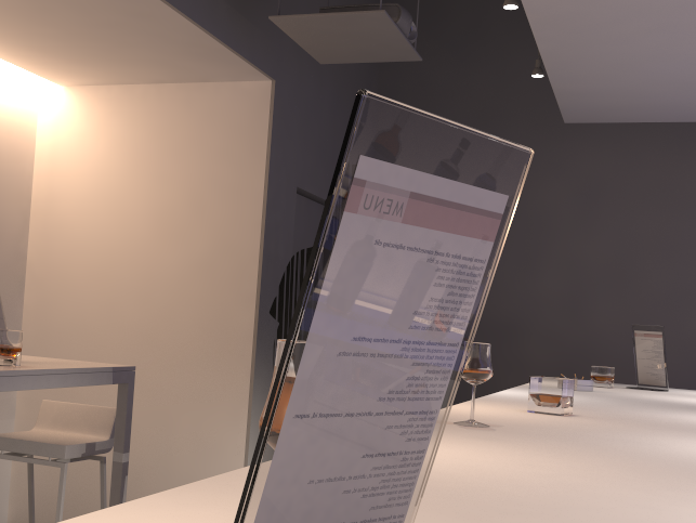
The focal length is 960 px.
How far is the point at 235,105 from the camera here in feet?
17.2

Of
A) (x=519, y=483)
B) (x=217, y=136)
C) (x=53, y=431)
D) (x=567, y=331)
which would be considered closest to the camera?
(x=519, y=483)

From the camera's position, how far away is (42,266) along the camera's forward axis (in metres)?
5.51

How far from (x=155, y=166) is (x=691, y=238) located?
3.48 meters

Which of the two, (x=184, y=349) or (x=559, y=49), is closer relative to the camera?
(x=559, y=49)

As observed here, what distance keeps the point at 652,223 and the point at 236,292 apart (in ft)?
9.67

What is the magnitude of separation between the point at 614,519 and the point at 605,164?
5.69 m

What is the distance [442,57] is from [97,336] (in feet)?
10.6

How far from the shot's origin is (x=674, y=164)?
650 cm

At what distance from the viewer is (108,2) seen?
403 cm

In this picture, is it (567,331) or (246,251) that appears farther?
(567,331)

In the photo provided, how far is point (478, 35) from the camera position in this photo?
6.94 meters

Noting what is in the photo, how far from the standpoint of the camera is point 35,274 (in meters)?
5.53

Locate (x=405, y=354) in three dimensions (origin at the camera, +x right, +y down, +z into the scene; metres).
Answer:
(0.03, 0.06, 0.59)

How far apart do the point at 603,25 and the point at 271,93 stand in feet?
6.05

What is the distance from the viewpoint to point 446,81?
698 centimetres

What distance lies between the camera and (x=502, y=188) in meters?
0.61

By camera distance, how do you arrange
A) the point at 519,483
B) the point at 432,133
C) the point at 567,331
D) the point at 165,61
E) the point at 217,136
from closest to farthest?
the point at 432,133, the point at 519,483, the point at 165,61, the point at 217,136, the point at 567,331

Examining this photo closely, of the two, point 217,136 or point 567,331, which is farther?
point 567,331

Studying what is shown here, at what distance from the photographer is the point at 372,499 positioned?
61cm

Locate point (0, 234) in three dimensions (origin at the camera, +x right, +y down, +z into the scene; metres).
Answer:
(-1.96, -0.16, 5.31)

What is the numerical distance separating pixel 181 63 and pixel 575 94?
2.05 m

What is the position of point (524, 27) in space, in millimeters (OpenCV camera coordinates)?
(1209, -1611, 6858)
